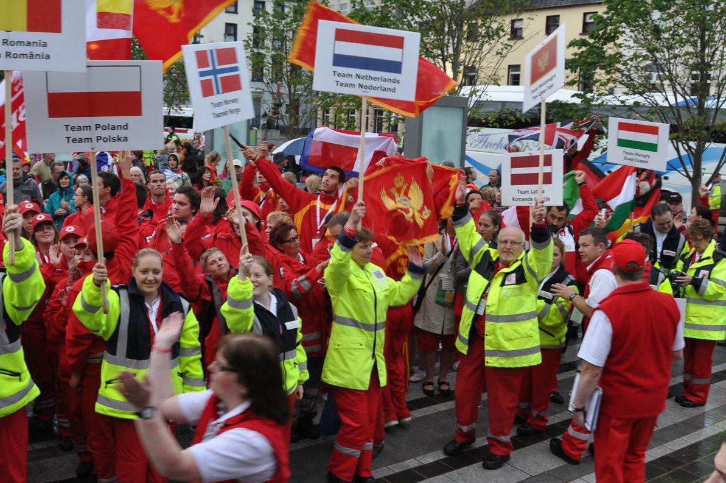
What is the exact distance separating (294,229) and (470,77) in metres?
15.6

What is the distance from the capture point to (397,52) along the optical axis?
20.0ft

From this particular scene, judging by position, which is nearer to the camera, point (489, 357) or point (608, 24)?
point (489, 357)

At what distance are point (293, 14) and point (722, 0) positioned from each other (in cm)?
1571

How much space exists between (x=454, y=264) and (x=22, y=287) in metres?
4.59

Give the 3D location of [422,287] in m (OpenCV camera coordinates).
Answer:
(0.62, 0.49, 7.76)

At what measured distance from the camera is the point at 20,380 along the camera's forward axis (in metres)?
4.24

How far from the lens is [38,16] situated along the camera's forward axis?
14.1 feet

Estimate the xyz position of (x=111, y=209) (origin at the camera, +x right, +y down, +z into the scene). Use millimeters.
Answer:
(-2228, -280, 6337)

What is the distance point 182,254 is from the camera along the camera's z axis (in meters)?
5.75

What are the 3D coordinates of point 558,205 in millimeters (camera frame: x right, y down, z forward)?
(2134, -393, 8038)

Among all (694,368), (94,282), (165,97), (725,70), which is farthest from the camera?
(165,97)

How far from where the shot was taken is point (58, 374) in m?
5.63

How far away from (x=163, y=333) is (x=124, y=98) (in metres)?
2.32

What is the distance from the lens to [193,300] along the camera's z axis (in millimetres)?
5869

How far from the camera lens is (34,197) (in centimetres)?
1200

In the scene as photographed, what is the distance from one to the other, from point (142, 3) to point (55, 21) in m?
1.92

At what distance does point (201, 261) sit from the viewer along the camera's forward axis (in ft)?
17.2

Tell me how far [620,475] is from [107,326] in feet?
11.7

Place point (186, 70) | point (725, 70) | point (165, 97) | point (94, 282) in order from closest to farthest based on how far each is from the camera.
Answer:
1. point (94, 282)
2. point (186, 70)
3. point (725, 70)
4. point (165, 97)

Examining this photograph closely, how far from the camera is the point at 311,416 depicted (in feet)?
22.1

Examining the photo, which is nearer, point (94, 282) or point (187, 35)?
point (94, 282)

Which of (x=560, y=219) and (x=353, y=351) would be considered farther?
(x=560, y=219)
